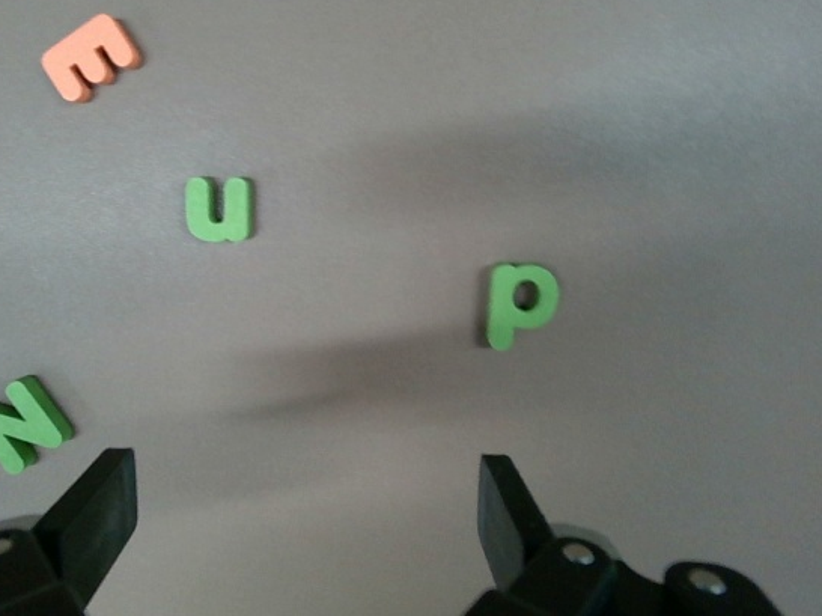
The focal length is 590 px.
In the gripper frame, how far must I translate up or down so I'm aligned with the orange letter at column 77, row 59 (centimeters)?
In gripper coordinates, the vertical correction needed to align with the orange letter at column 77, row 59 is 13.1 cm up.
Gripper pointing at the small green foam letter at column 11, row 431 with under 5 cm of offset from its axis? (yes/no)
no
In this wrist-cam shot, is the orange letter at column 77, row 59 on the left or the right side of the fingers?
Left.
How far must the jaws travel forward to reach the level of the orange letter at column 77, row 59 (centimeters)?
6.0 cm forward.
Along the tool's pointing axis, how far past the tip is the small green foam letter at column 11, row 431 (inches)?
The small green foam letter at column 11, row 431 is 2.7 in ahead.
